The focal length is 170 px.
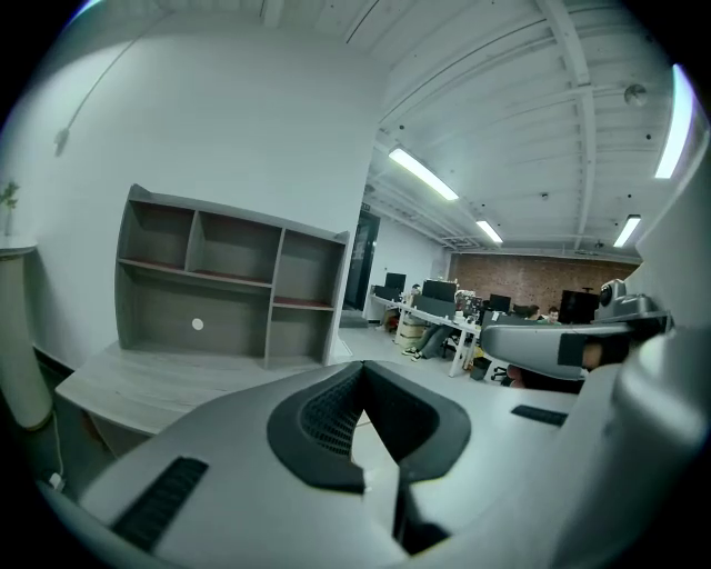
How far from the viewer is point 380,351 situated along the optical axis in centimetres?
266.1

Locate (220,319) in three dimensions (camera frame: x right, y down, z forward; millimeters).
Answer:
(-565, 160, 576)

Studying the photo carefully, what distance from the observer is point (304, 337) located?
2.502 feet

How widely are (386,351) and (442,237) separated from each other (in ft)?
12.40

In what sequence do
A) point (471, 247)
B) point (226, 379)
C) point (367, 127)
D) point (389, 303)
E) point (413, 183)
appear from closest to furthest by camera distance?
1. point (226, 379)
2. point (367, 127)
3. point (413, 183)
4. point (389, 303)
5. point (471, 247)

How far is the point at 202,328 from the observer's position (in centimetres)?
54.0

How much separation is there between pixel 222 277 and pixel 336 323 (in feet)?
1.82

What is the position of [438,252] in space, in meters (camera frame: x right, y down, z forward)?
(2.623, -0.914, 5.066)

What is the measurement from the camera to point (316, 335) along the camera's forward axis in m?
0.79

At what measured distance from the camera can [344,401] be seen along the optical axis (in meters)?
0.09

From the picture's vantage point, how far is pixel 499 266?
3.95 metres

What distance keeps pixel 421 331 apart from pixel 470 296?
1.22 m

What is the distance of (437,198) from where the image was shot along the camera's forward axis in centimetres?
283.9

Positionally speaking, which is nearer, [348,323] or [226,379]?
[226,379]

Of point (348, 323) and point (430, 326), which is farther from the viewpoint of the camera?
point (348, 323)

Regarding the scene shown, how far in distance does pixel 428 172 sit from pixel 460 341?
7.223ft

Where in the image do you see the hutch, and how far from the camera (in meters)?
[228,278], 0.486 meters

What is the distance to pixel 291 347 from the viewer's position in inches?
28.93
